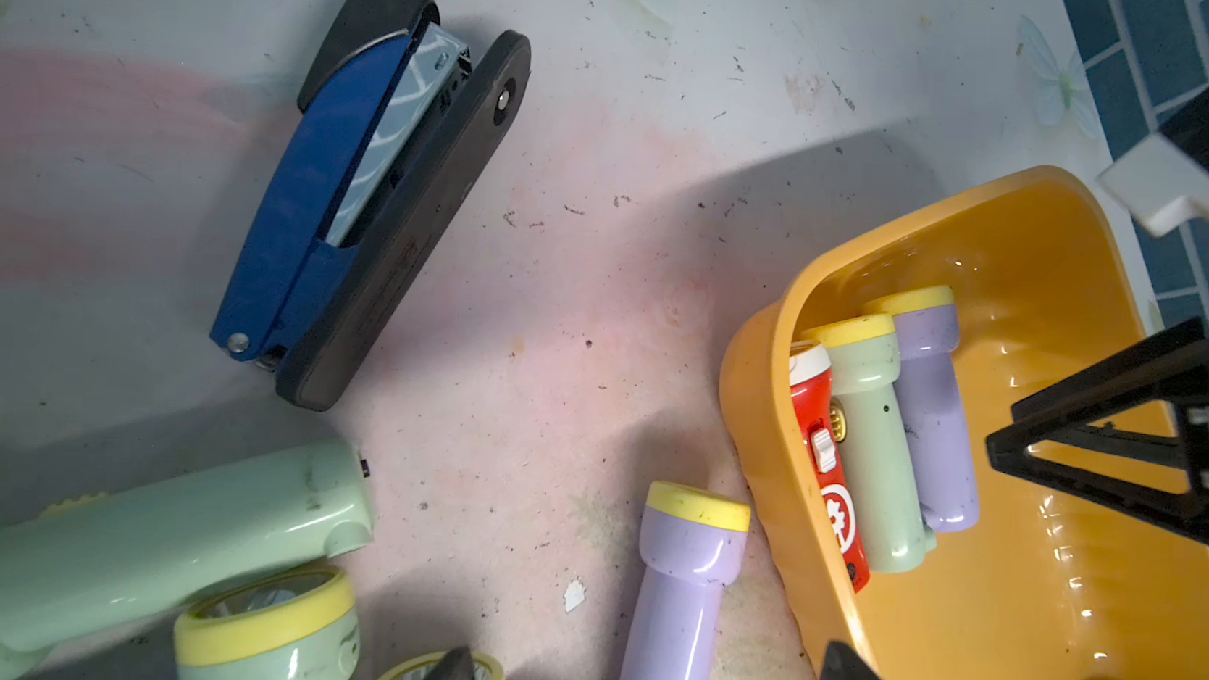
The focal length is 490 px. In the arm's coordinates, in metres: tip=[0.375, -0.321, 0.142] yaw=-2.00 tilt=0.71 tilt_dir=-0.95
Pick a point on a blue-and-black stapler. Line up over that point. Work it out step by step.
Blue-and-black stapler: at (404, 124)
Going straight down, the gripper lands at: (532, 535)
Offset right in the image ≈ -0.057 m
Offset up in the image ≈ 0.149 m
Image right, in the arm's axes = (cos(yaw), sin(yaw)) = (cos(-2.00), sin(-2.00)) = (-0.416, -0.909)
Image up, in the arm's axes = (-sin(yaw), cos(yaw)) = (0.909, -0.416)
Move = offset right × image right + offset up × image up = -0.057 × (-0.416, -0.909) + 0.149 × (0.909, -0.416) = (0.159, -0.010) m
New position = tip + move = (0.375, -0.321) + (0.159, -0.010) = (0.534, -0.331) m
Length of the move = √(0.159² + (-0.010)²) = 0.159 m
Lined up to begin with (within 0.02 m)? 0.159 ≥ 0.02, so no
